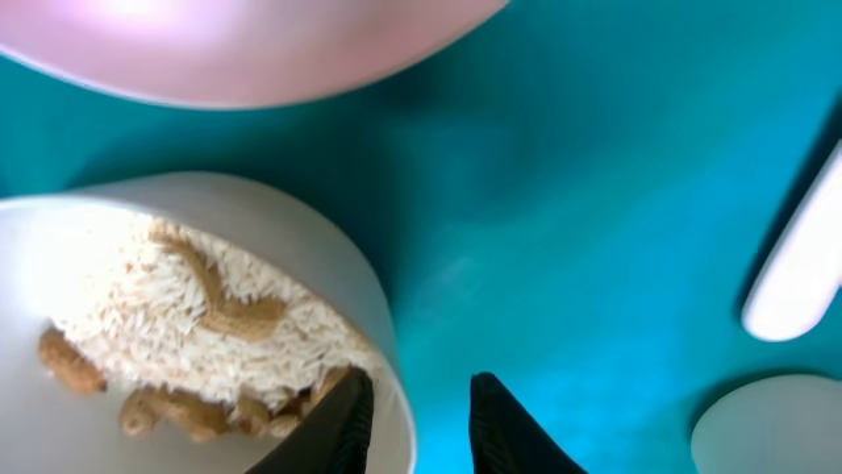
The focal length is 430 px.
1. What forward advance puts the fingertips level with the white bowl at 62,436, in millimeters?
14 mm
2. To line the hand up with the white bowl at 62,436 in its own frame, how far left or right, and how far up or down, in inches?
4.1 in left; 1.3 in down
